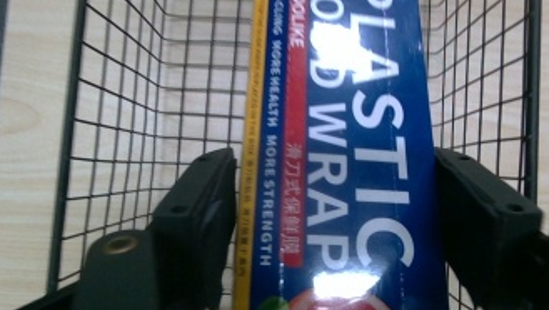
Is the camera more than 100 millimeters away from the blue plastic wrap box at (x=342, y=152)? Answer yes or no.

No

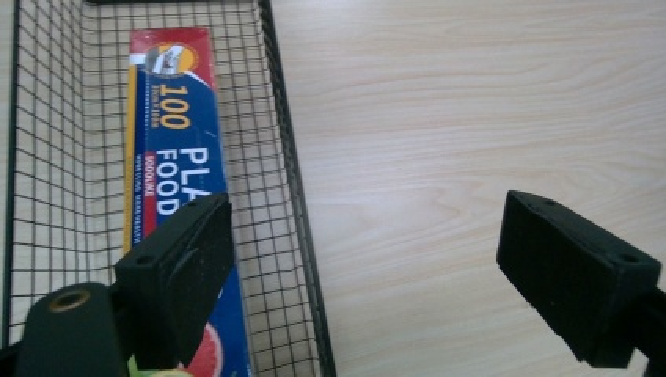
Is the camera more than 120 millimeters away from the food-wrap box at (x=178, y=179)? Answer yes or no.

Yes

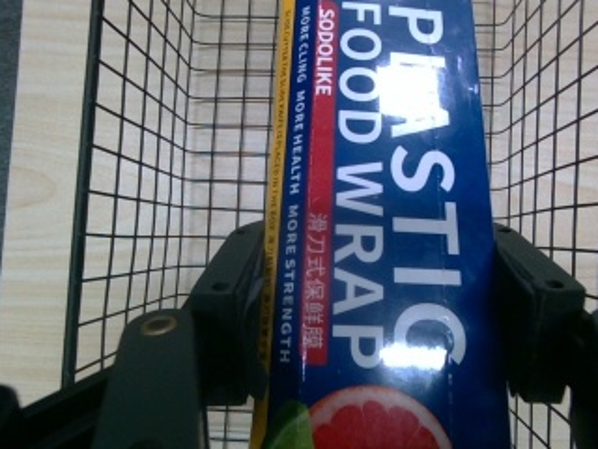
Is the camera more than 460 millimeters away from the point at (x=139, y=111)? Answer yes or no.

No

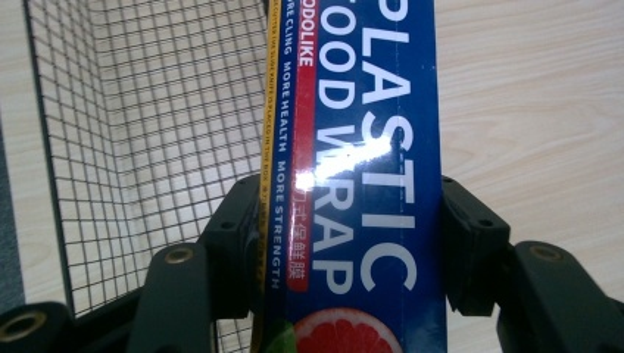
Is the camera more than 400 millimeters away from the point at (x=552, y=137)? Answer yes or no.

No

